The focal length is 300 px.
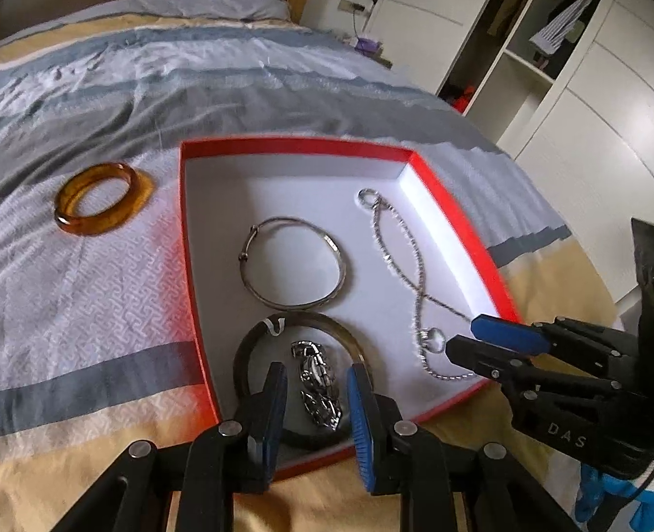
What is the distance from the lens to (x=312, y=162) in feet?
0.767

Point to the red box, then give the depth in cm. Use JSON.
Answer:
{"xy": [455, 207], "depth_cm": 22.8}

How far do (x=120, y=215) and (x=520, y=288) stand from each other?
13.79 inches

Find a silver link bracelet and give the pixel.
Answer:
(318, 391)

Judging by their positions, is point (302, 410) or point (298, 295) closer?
point (302, 410)

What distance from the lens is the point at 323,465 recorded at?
0.101 m

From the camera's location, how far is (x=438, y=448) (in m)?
0.062

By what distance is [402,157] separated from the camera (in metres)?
0.261

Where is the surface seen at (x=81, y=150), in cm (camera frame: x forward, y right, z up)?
(19.2, -22.6, 11.6)

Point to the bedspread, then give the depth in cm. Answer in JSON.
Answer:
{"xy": [68, 304], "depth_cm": 12.2}

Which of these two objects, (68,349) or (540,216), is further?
(540,216)

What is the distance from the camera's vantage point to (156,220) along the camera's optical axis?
0.176 m

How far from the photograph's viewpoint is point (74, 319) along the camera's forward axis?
118 millimetres

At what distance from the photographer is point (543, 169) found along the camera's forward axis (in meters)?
0.937

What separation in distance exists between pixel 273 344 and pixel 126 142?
232 mm

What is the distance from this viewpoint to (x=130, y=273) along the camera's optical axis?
5.83 inches

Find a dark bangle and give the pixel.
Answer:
[245, 352]

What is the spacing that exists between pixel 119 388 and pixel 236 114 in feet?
0.938

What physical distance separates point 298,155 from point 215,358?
16.3 centimetres

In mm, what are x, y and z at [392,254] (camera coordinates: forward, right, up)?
(224, 50, 9)

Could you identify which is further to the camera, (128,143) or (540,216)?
(540,216)
